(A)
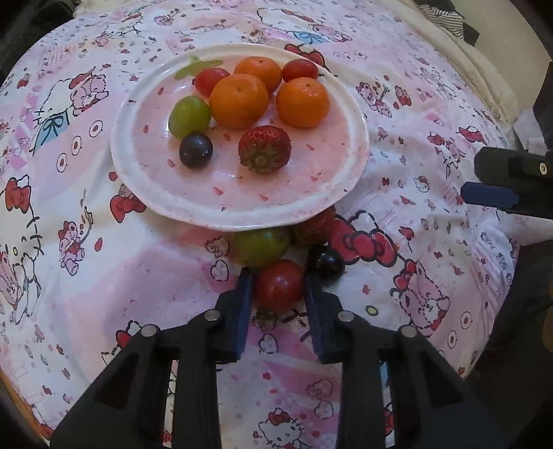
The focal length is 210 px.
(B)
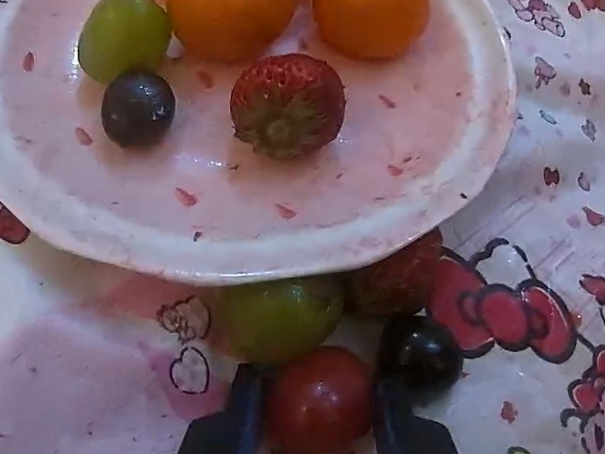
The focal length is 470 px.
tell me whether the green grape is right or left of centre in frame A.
left
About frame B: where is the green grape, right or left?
left
